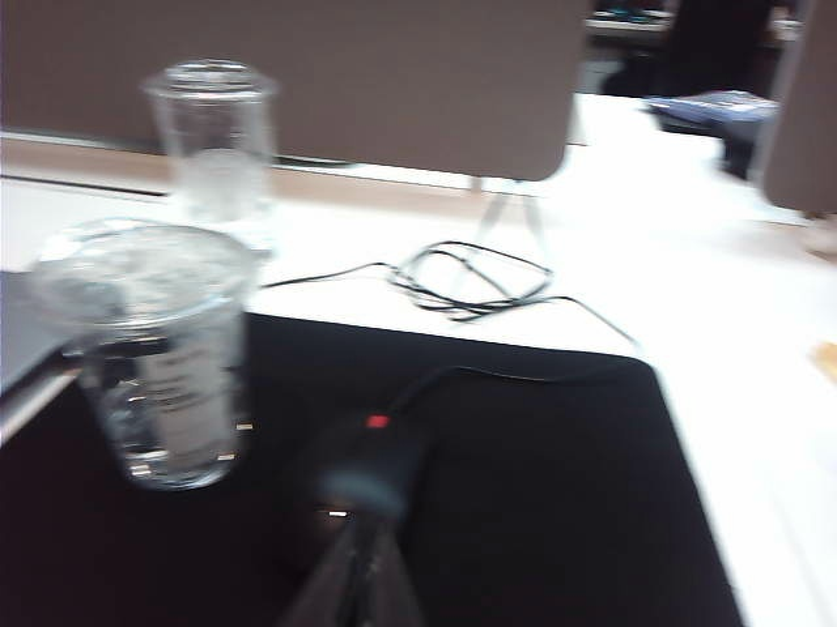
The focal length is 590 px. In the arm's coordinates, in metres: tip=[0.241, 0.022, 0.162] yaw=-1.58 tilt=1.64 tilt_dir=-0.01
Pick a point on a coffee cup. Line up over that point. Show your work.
Coffee cup: at (151, 354)
Spot straight below the gripper: below the image
Error right in the image: about -0.100 m
Error up in the image: about 0.135 m
Image right, in the arm's axes = (cos(yaw), sin(yaw)) = (cos(-1.58), sin(-1.58)) = (-0.009, -1.000)
Image up, in the arm's axes = (-sin(yaw), cos(yaw)) = (1.000, -0.009)
Move = error right * image right + error up * image up = -0.100 * (-0.009, -1.000) + 0.135 * (1.000, -0.009) = (0.136, 0.099) m
Target = tip + move = (0.241, 0.022) + (0.136, 0.099) = (0.377, 0.121) m
Distance to move = sqrt(0.136^2 + 0.099^2) = 0.168 m
Lined up already (within 0.02 m)? 0.168 >= 0.02, so no
